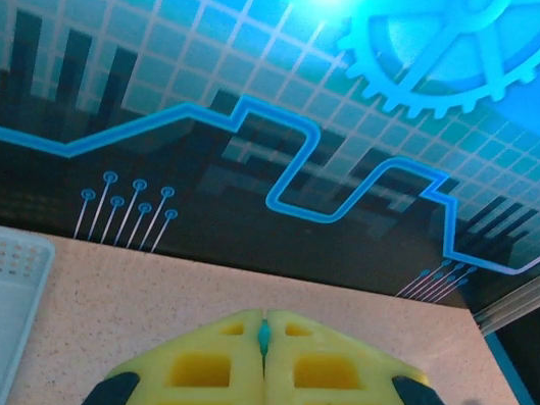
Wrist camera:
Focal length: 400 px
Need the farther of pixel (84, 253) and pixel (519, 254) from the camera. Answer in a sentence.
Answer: Between pixel (84, 253) and pixel (519, 254), the more distant from the lens is pixel (519, 254).
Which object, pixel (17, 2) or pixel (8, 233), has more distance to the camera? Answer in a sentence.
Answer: Comparing how far pixel (17, 2) and pixel (8, 233) are from the camera, the farther is pixel (8, 233).
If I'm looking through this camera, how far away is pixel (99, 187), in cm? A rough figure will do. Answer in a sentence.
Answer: Along the camera's viewing axis, pixel (99, 187) is 49 centimetres out.
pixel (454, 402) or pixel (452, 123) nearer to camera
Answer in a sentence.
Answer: Pixel (454, 402) and pixel (452, 123) differ in depth, and the closer of them is pixel (452, 123).
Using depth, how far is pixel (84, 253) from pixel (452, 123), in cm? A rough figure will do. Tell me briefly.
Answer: Straight-line distance, pixel (84, 253) to pixel (452, 123): 52 centimetres.
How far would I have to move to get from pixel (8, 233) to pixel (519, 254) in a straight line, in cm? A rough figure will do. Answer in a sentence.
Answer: A straight line from pixel (8, 233) to pixel (519, 254) would be 84 centimetres long.
